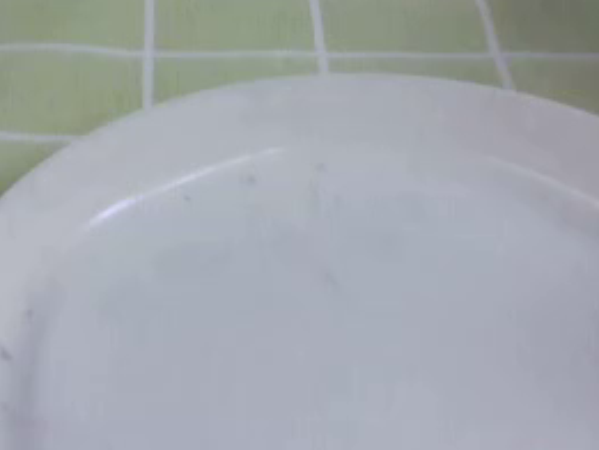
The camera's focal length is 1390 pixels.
real distance pixel (483, 95) to the white plate at (329, 396) = 3.7 inches.
lens-to-white plate at (329, 396) distance = 11.3 inches.
camera depth of pixel (483, 95) = 13.5 inches.
distant one of pixel (407, 370), pixel (508, 10) = Pixel (508, 10).
more distant: pixel (356, 26) or pixel (191, 414) = Pixel (356, 26).
real distance pixel (508, 10) to pixel (398, 214) = 4.1 inches.
